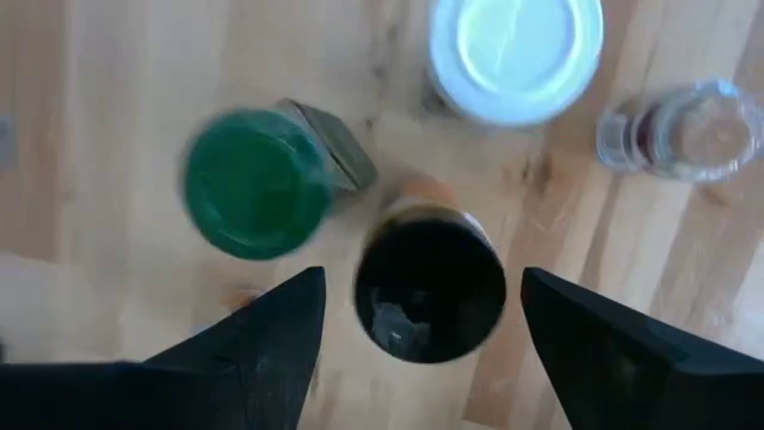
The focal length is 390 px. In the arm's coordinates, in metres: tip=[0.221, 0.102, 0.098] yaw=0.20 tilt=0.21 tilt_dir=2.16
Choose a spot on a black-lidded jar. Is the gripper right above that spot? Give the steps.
Black-lidded jar: pixel (430, 293)
Going straight down, the gripper lands at: (426, 281)
Gap right in the image ≈ 0.002 m
Gap up in the image ≈ -0.002 m
Image right, in the arm's axes = (cos(yaw), sin(yaw)) = (cos(0.20), sin(0.20)) = (0.980, 0.199)
Image up, in the arm's axes = (-sin(yaw), cos(yaw)) = (-0.199, 0.980)
Move = gap right × image right + gap up × image up = 0.002 × (0.980, 0.199) + (-0.002) × (-0.199, 0.980) = (0.002, -0.002) m
Goal = tip + move = (0.221, 0.102) + (0.002, -0.002) = (0.223, 0.100) m
Distance to move = √(0.002² + (-0.002)²) = 0.003 m
Lined up (within 0.02 m)? 0.003 < 0.02, so yes
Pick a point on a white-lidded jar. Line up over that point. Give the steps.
White-lidded jar: pixel (516, 54)
Going straight down, the gripper lands at: (426, 281)
Gap right in the image ≈ 0.024 m
Gap up in the image ≈ 0.062 m
Image right, in the arm's axes = (cos(yaw), sin(yaw)) = (cos(0.20), sin(0.20)) = (0.980, 0.199)
Image up, in the arm's axes = (-sin(yaw), cos(yaw)) = (-0.199, 0.980)
Move = gap right × image right + gap up × image up = 0.024 × (0.980, 0.199) + 0.062 × (-0.199, 0.980) = (0.011, 0.066) m
Goal = tip + move = (0.221, 0.102) + (0.011, 0.066) = (0.232, 0.168) m
Distance to move = √(0.011² + 0.066²) = 0.067 m
Lined up before the move (within 0.02 m)? 0.067 ≥ 0.02, so no
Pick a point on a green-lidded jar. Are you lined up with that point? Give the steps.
Green-lidded jar: pixel (257, 179)
Going straight down, the gripper lands at: (426, 281)
Gap right in the image ≈ -0.048 m
Gap up in the image ≈ 0.028 m
Image right, in the arm's axes = (cos(yaw), sin(yaw)) = (cos(0.20), sin(0.20)) = (0.980, 0.199)
Image up, in the arm's axes = (-sin(yaw), cos(yaw)) = (-0.199, 0.980)
Move = gap right × image right + gap up × image up = -0.048 × (0.980, 0.199) + 0.028 × (-0.199, 0.980) = (-0.053, 0.018) m
Goal = tip + move = (0.221, 0.102) + (-0.053, 0.018) = (0.168, 0.120) m
Distance to move = √((-0.053)² + 0.018²) = 0.056 m
Lined up (within 0.02 m)? 0.056 ≥ 0.02, so no
